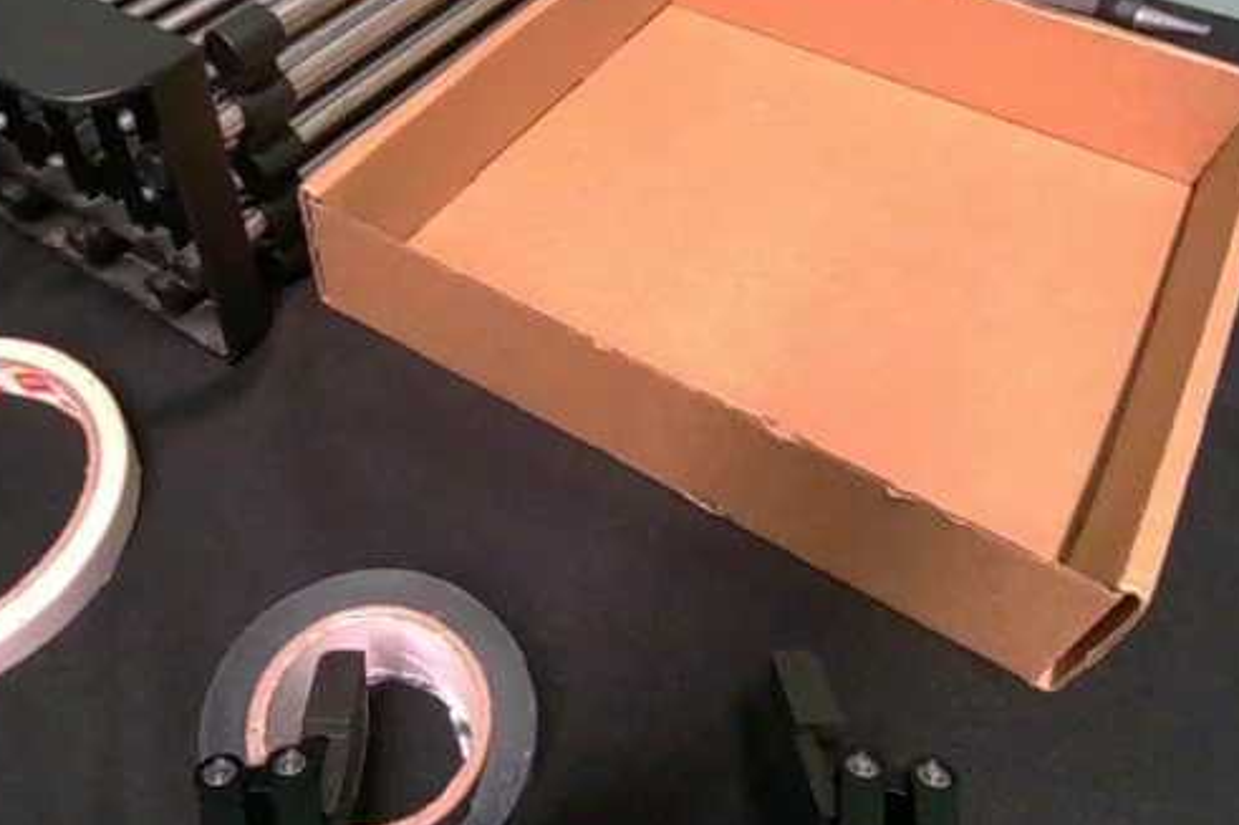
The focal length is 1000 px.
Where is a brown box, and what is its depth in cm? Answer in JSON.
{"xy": [866, 243], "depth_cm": 29.3}
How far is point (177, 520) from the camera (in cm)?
22.9
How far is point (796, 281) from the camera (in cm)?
28.2
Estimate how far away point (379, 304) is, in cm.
25.7
